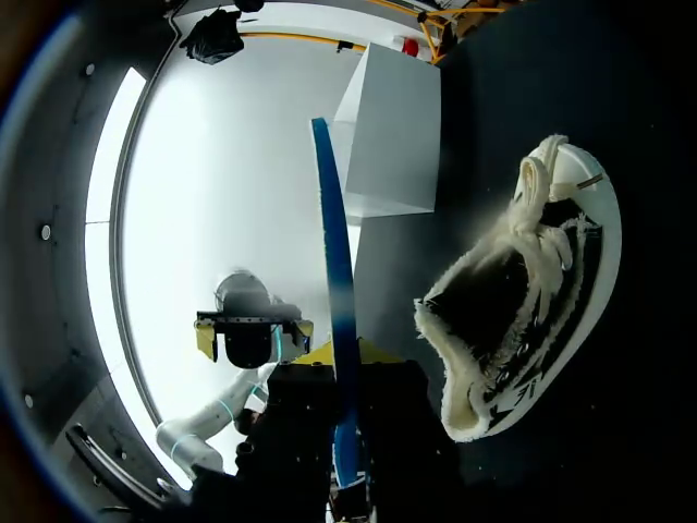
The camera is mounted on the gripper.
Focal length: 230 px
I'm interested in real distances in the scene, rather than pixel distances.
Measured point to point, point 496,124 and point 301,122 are 153.4 cm apart.
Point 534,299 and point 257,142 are 168.0 cm apart.
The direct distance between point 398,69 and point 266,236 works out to 139.4 cm.
